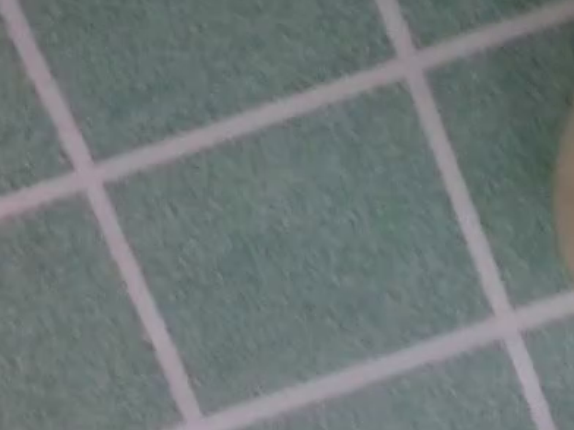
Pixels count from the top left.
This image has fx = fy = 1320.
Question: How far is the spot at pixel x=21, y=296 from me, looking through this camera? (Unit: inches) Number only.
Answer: 7.8

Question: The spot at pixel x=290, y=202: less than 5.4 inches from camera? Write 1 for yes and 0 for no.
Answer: 0

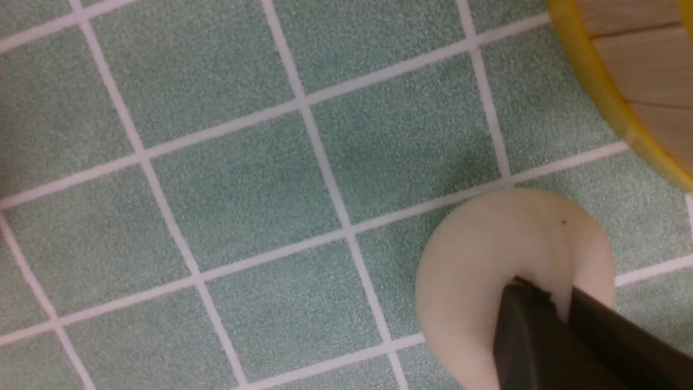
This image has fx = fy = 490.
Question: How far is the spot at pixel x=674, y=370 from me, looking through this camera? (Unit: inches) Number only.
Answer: 3.1

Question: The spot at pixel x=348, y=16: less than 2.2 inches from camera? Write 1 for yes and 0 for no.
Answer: 0

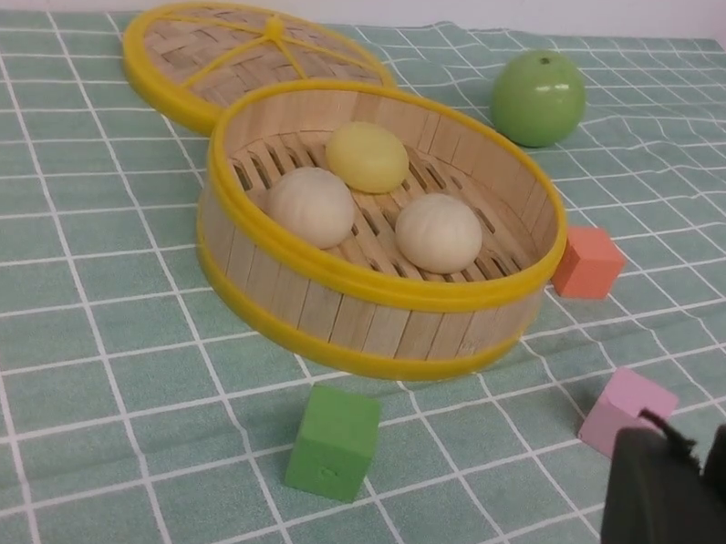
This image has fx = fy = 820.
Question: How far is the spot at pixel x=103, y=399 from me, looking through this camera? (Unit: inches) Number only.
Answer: 15.3

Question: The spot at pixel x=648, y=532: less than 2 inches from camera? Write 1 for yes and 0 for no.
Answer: 0

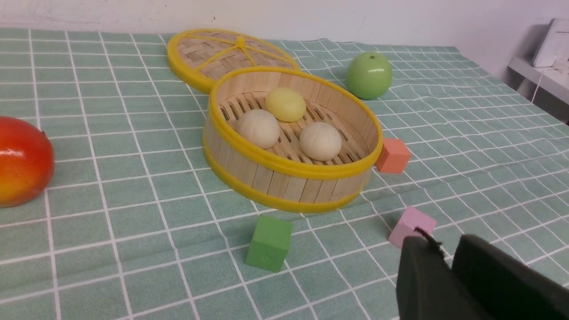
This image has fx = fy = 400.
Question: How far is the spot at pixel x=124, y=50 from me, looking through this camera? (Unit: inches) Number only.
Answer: 24.6

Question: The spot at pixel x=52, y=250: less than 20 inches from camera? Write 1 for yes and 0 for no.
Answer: 1

